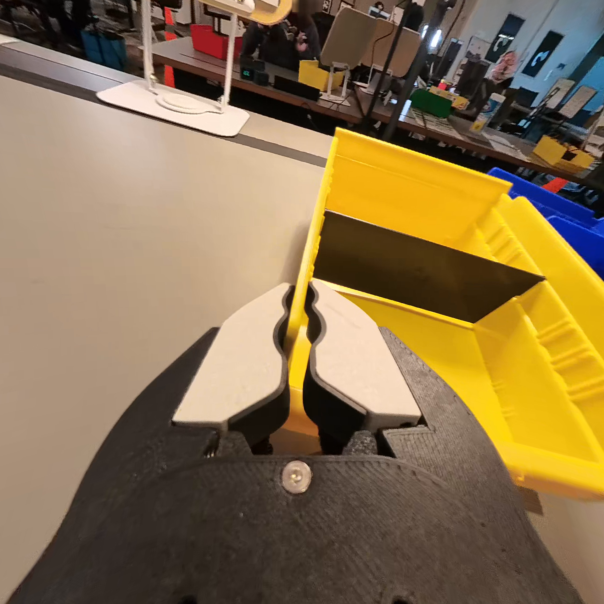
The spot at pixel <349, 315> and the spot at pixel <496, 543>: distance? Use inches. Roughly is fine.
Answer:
Straight line: 3 inches.
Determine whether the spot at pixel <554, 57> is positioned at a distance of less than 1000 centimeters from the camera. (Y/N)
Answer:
Y
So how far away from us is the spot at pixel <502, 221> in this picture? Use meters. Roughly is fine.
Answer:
Roughly 0.28 meters.
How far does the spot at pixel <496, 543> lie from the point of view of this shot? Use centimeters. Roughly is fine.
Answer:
Around 4 centimeters.
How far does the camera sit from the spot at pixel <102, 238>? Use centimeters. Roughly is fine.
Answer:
It's about 23 centimeters away.
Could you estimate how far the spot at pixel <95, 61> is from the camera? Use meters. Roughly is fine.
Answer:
Roughly 2.82 meters.
